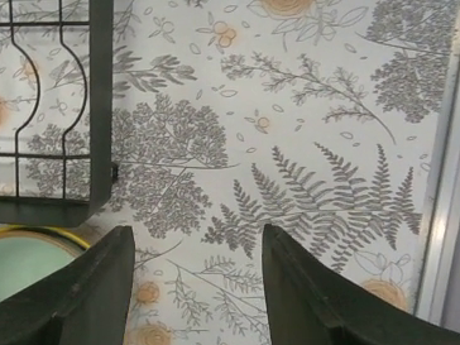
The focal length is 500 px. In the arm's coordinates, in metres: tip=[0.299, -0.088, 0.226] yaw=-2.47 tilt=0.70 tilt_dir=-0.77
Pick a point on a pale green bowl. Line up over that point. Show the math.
Pale green bowl: pixel (12, 260)
Where the gripper would land: (234, 147)
Gap right in the picture ≈ -0.150 m
Gap up in the picture ≈ -0.074 m
Picture right, in the arm's axes = (cos(yaw), sin(yaw)) = (cos(-2.47), sin(-2.47)) = (-0.783, -0.622)
Picture up, in the arm's axes = (-sin(yaw), cos(yaw)) = (0.622, -0.783)
Move = gap right × picture right + gap up × picture up = -0.150 × (-0.783, -0.622) + (-0.074) × (0.622, -0.783) = (0.071, 0.151) m
New position = tip + move = (0.299, -0.088) + (0.071, 0.151) = (0.370, 0.063) m
Length of the move = √(0.071² + 0.151²) = 0.167 m
Lined up to begin with (within 0.02 m)? 0.167 ≥ 0.02, so no
